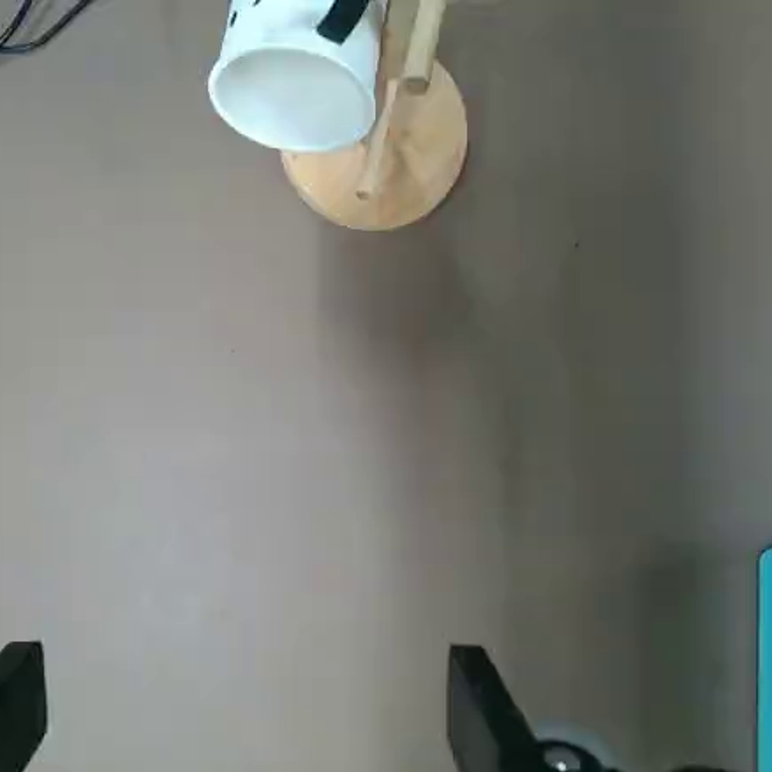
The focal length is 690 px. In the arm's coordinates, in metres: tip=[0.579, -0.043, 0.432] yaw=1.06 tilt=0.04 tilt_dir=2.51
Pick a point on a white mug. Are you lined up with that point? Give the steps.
White mug: at (293, 73)
Spot straight below the gripper: (283, 448)
Offset right in the picture ≈ 0.010 m
Offset up in the picture ≈ 0.221 m
Picture right, in the arm's axes = (cos(yaw), sin(yaw)) = (cos(1.06), sin(1.06)) = (0.489, 0.872)
Picture up, in the arm's axes = (-sin(yaw), cos(yaw)) = (-0.872, 0.489)
Move = offset right * picture right + offset up * picture up = 0.010 * (0.489, 0.872) + 0.221 * (-0.872, 0.489) = (-0.188, 0.117) m
Goal = tip + move = (0.579, -0.043) + (-0.188, 0.117) = (0.391, 0.074) m
Distance to move = sqrt((-0.188)^2 + 0.117^2) = 0.221 m
Lined up (within 0.02 m)? 0.221 >= 0.02, so no
